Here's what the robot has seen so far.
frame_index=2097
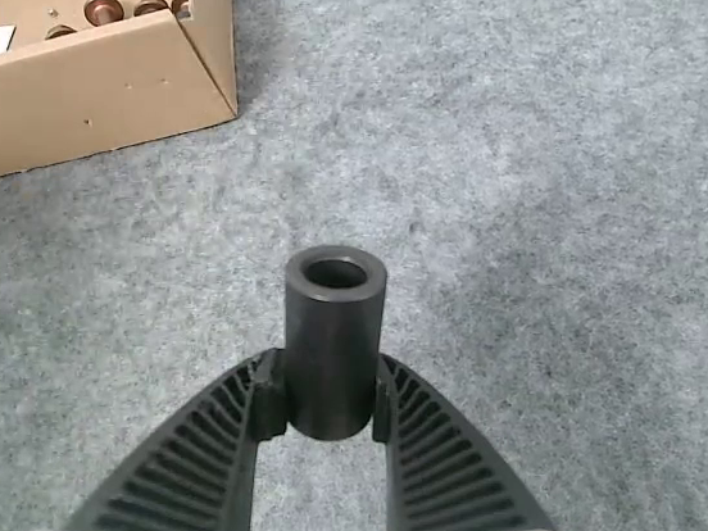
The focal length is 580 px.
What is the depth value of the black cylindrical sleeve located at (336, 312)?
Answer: Roughly 108mm from the viewpoint.
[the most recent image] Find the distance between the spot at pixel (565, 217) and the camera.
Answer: I'd say 242mm.
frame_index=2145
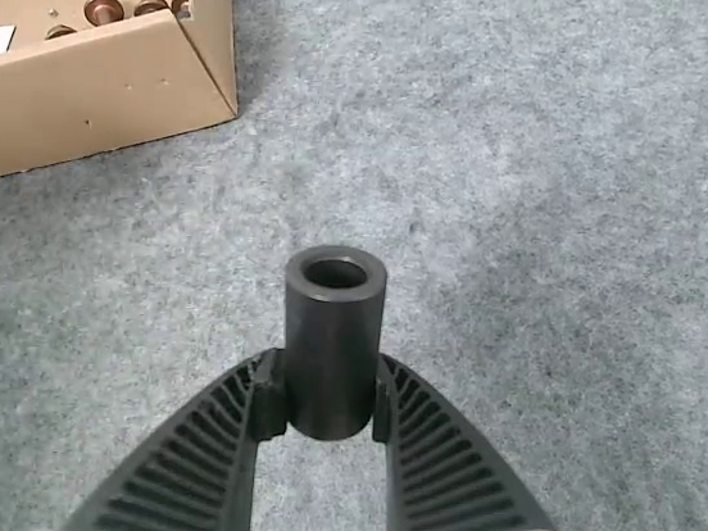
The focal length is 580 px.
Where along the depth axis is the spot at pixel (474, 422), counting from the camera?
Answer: That's 215mm.
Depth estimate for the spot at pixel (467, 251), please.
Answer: I'd estimate 243mm.
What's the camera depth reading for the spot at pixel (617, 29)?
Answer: The depth is 275mm.
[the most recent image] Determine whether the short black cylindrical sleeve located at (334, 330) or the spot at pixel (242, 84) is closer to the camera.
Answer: The short black cylindrical sleeve located at (334, 330) is closer to the camera.
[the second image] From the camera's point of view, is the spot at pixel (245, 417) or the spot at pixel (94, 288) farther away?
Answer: My answer is the spot at pixel (94, 288).
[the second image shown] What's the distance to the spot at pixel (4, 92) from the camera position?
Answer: Depth: 251mm.
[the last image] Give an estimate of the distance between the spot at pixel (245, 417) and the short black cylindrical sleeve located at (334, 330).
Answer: Roughly 23mm.
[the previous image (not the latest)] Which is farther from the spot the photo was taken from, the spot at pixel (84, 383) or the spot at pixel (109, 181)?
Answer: Looks like the spot at pixel (109, 181).
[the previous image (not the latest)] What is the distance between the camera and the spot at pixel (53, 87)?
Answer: The camera is 251mm from the spot at pixel (53, 87).
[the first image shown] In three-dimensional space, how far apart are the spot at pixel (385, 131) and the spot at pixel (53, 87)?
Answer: That's roughly 147mm.
